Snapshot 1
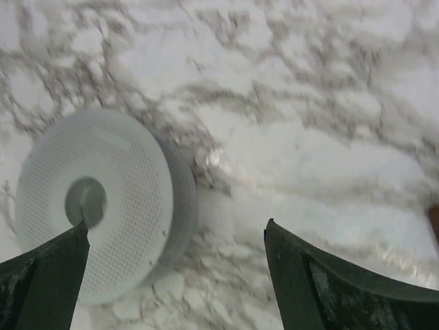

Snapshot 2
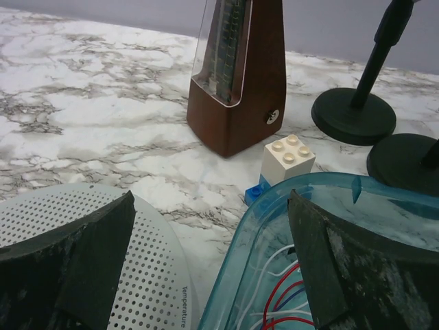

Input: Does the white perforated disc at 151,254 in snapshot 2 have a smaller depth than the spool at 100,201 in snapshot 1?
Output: yes
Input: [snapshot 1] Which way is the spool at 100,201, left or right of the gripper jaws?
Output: left
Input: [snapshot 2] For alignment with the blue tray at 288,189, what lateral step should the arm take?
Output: 56 millimeters to the right
